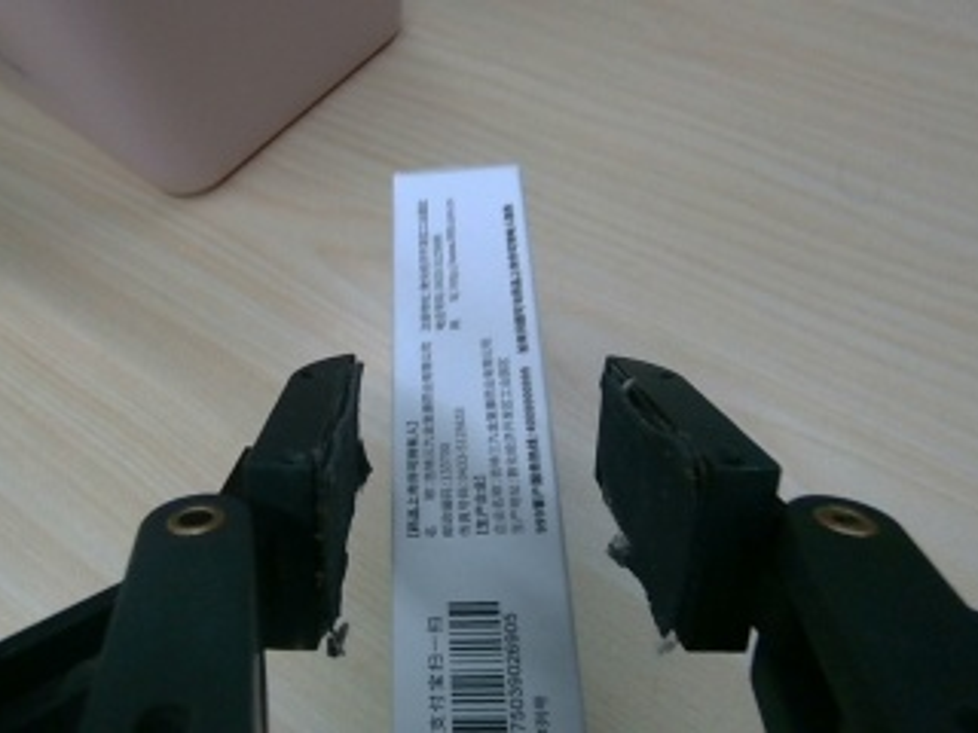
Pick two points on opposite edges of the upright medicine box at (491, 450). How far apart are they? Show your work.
Physical span ≈ 2.7 cm
Edge pixels: (396, 454), (552, 448)
Span in the image = sqrt((552 - 396)^2 + (454 - 448)^2) = 156 px
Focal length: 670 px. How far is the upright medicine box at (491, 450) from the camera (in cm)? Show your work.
Distance = focal length * physical span / span in the image = 670 * 2.7 / 156 = 11.6 cm
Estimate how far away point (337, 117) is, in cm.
28.9
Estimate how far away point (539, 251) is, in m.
0.249
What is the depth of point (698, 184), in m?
0.259
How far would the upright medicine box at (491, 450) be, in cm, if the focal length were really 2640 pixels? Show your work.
Distance = focal length * physical span / span in the image = 2640 * 2.7 / 156 = 45.7 cm
